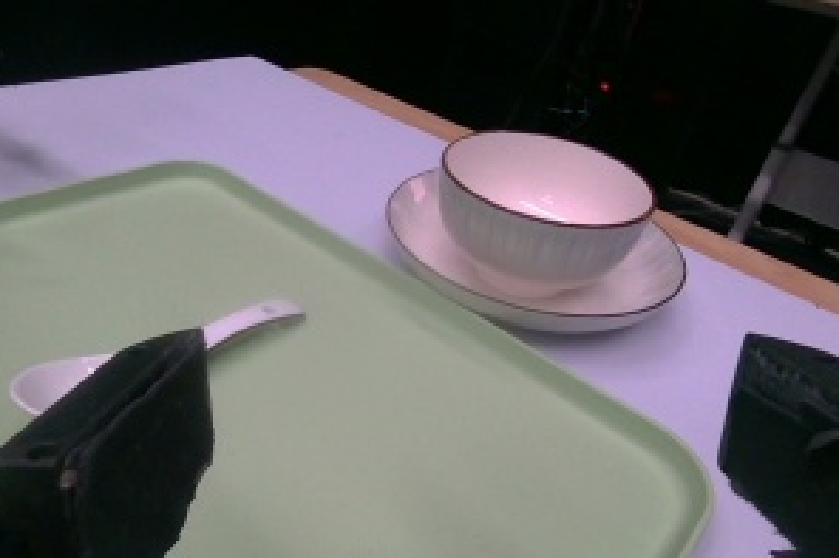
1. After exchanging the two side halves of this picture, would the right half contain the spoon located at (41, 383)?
Yes.
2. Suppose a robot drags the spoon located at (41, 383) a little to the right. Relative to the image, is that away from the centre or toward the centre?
Toward the centre.
